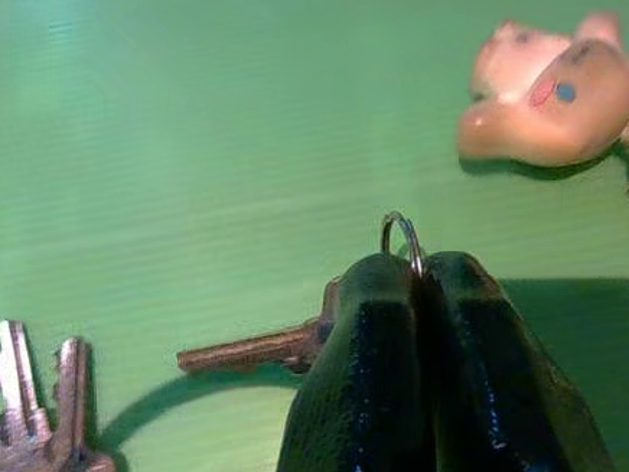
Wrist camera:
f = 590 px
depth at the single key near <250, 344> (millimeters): 123
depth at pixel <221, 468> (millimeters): 115
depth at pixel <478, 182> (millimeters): 134
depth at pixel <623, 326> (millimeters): 116
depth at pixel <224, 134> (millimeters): 151
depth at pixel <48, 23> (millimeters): 179
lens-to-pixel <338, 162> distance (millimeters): 142
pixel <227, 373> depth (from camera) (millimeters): 125
